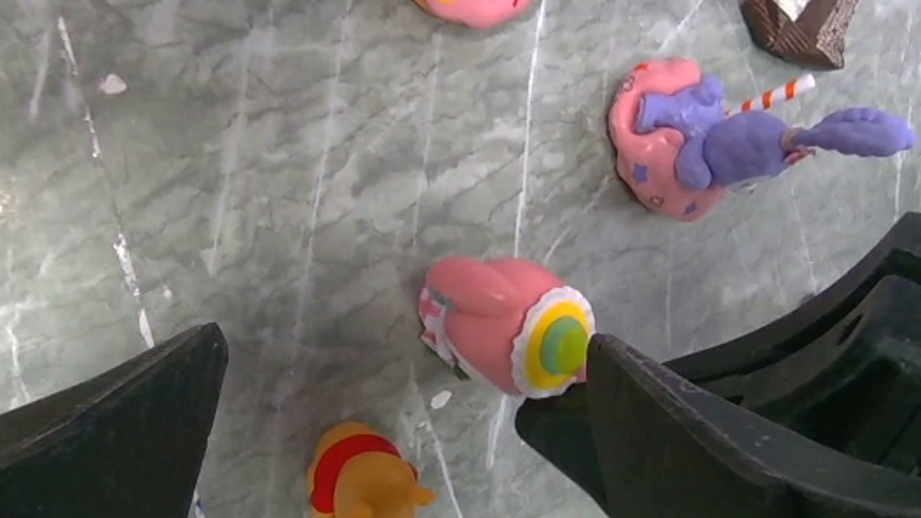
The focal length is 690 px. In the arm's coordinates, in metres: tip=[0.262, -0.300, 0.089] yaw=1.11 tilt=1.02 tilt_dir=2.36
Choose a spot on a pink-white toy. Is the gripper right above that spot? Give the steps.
Pink-white toy: at (501, 321)
Where the gripper would land: (300, 332)
Offset right in the picture: about 0.040 m
Offset up in the picture: about 0.004 m
Picture right, in the arm's axes = (cos(yaw), sin(yaw)) = (cos(1.11), sin(1.11)) = (0.445, 0.896)
Picture up, in the arm's axes = (-sin(yaw), cos(yaw)) = (-0.896, 0.445)
Move = offset right * picture right + offset up * picture up = 0.040 * (0.445, 0.896) + 0.004 * (-0.896, 0.445) = (0.014, 0.038) m
New position = tip + move = (0.262, -0.300) + (0.014, 0.038) = (0.276, -0.262) m
Distance to move = sqrt(0.014^2 + 0.038^2) = 0.040 m
Lined up (within 0.02 m)? 0.040 >= 0.02, so no
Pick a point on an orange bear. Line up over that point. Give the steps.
Orange bear: at (367, 485)
Where the gripper would land: (300, 332)
Offset right in the picture: about 0.006 m
Offset up in the picture: about -0.039 m
Picture right, in the arm's axes = (cos(yaw), sin(yaw)) = (cos(1.11), sin(1.11)) = (0.445, 0.896)
Picture up, in the arm's axes = (-sin(yaw), cos(yaw)) = (-0.896, 0.445)
Move = offset right * picture right + offset up * picture up = 0.006 * (0.445, 0.896) + (-0.039) * (-0.896, 0.445) = (0.038, -0.012) m
New position = tip + move = (0.262, -0.300) + (0.038, -0.012) = (0.300, -0.312) m
Distance to move = sqrt(0.038^2 + (-0.012)^2) = 0.040 m
Lined up to begin with (within 0.02 m)? 0.040 >= 0.02, so no
